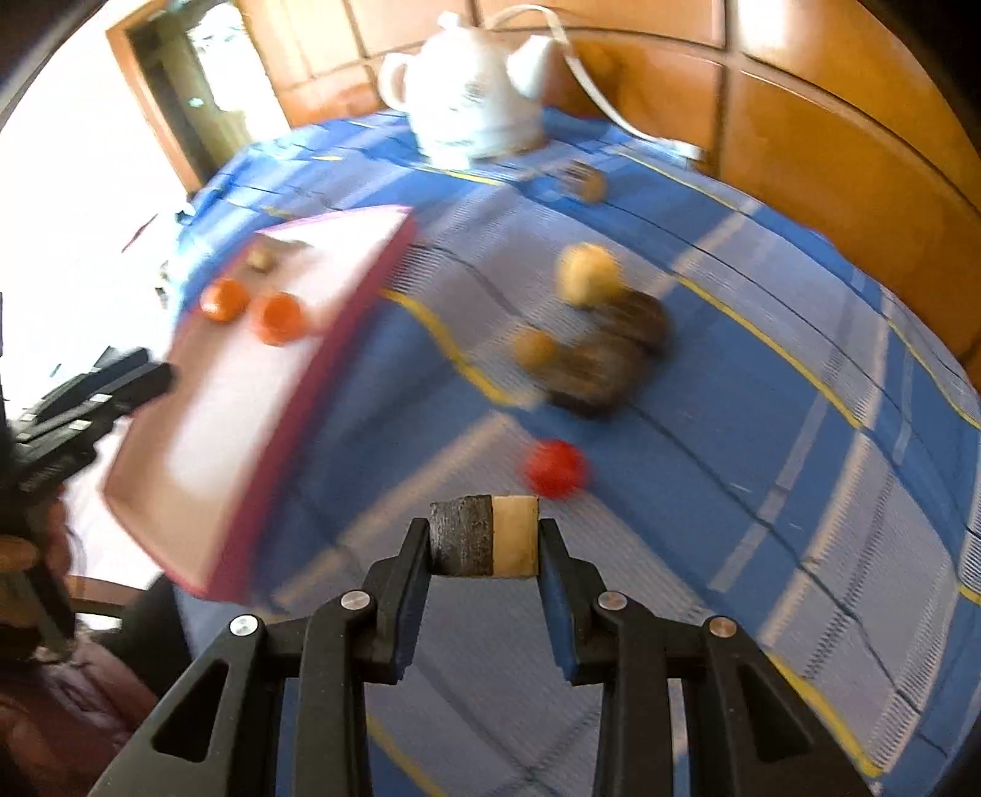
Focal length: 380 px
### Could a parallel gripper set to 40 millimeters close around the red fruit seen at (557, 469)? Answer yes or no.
yes

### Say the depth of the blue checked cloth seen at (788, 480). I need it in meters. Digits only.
0.150

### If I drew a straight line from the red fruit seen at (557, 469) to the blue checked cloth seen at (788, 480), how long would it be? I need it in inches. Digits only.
5.2

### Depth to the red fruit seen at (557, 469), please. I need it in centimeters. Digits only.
15.4

